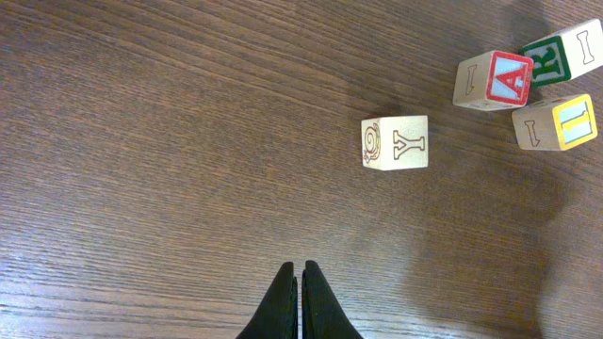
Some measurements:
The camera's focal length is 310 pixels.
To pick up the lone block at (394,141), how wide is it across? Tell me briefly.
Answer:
Probably around 3.9 cm.
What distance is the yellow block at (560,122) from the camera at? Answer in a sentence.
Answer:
Its depth is about 19.4 cm.
